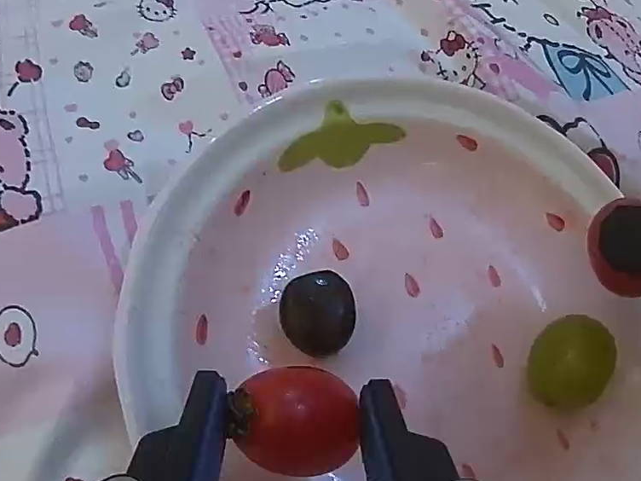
To push the red cherry tomato at (298, 421) closer to the green grape at (571, 359), which way in the camera image should the gripper shove it, right or left?
right
Would shoving the green grape at (571, 359) rightward bring it closer to the middle of the picture?
no
